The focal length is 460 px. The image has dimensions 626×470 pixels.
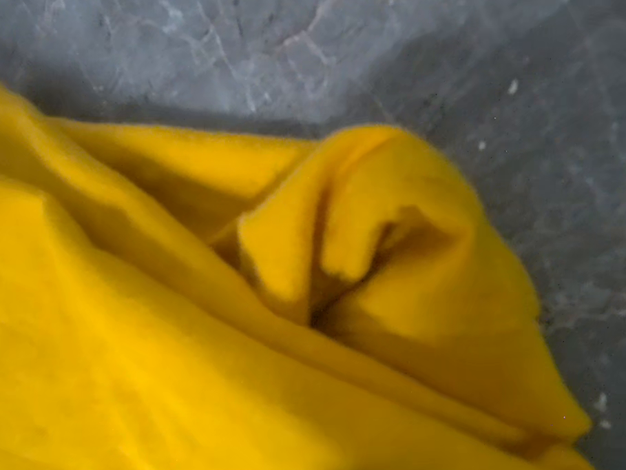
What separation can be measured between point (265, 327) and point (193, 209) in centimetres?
3.7

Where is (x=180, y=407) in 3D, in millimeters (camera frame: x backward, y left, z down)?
(-100, 26, 33)

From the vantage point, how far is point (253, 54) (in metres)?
0.114

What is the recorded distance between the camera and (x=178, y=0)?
0.128 metres

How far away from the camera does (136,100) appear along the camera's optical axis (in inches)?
5.57

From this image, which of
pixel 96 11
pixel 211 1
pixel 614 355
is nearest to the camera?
pixel 614 355

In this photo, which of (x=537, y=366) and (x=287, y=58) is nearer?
(x=537, y=366)

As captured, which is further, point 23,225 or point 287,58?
point 23,225

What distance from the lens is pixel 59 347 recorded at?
0.434 ft

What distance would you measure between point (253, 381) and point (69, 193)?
0.067 m

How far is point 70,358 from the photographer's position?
5.15 inches

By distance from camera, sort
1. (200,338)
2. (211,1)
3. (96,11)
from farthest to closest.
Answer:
(96,11), (211,1), (200,338)

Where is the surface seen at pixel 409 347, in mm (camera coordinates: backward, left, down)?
(-81, -18, 19)

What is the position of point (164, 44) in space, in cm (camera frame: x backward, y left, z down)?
(-13.2, 3.5, -4.3)

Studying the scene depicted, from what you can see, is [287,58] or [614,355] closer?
[614,355]

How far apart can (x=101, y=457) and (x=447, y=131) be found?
0.371ft

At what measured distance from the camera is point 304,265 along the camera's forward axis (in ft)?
0.292

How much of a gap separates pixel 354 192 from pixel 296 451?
4.4cm

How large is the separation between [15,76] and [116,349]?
0.108 meters

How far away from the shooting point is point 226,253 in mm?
108

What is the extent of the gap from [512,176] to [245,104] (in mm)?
65

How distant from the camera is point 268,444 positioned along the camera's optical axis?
0.085 meters

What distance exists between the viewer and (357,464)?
0.248ft
